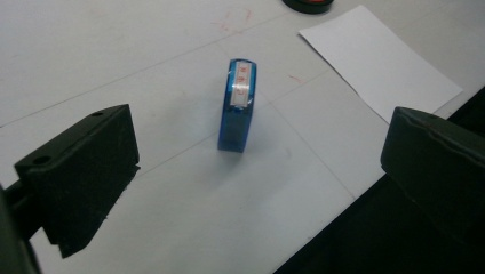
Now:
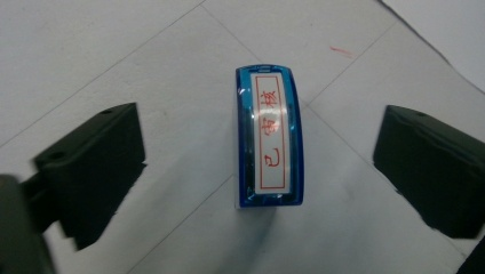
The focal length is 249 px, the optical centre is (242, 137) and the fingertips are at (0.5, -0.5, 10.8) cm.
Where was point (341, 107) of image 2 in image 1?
[291, 107]
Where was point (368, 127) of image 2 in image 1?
[306, 120]
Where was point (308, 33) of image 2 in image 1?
[276, 66]
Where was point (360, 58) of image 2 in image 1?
[306, 84]
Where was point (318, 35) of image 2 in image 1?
[282, 68]
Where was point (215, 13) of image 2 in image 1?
[223, 47]
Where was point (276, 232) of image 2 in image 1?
[240, 166]
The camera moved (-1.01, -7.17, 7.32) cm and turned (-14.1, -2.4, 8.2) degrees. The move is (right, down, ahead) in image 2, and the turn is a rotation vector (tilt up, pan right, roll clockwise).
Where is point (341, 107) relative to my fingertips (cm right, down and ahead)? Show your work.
In image 1: (291, 107)
Lens distortion: small
Corrected for the turn = (291, 107) rotated by (14.1, 2.4, -8.2) degrees = (296, 33)
Shift in y = 33 − 107 = -74 px
Pixels from centre = 33 − 137 = -104 px
Depth = (focal length × move down − pixels from centre × move ahead) ÷ shift = (249 × (-7.17) − (-104) × 7.32) ÷ (-74) = (-1785.33 − (-761.28)) ÷ (-74) = -1024.05 ÷ (-74) = 13.8 cm
Right of the camera = (x − centre x) × depth ÷ focal length = (341 − 242) × 13.8 ÷ 249 = 5.5 cm
Down from the camera = (y − centre y) × depth ÷ focal length = (107 − 137) × 13.8 ÷ 249 = -1.7 cm
Offset = (right, down, depth) − fingertips = (5.5, -1.7, 13.8) − (0.5, -0.5, 10.8) = (5.0, -1.2, 3.0) cm
Between the fingers? no
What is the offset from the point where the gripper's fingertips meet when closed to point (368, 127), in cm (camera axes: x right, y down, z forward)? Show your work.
In image 1: (306, 120)
Lens distortion: small
Corrected for the turn = (306, 120) rotated by (14.1, 2.4, -8.2) degrees = (313, 45)
Shift in y = 45 − 127 = -82 px
Pixels from centre = 45 − 137 = -92 px
Depth = (focal length × move down − pixels from centre × move ahead) ÷ shift = (249 × (-7.17) − (-92) × 7.32) ÷ (-82) = (-1785.33 − (-673.44)) ÷ (-82) = -1111.89 ÷ (-82) = 13.6 cm
Right of the camera = (x − centre x) × depth ÷ focal length = (368 − 242) × 13.6 ÷ 249 = 6.9 cm
Down from the camera = (y − centre y) × depth ÷ focal length = (127 − 137) × 13.6 ÷ 249 = -0.5 cm
Offset = (right, down, depth) − fingertips = (6.9, -0.5, 13.6) − (0.5, -0.5, 10.8) = (6.4, 0.0, 2.8) cm
Between the fingers? no
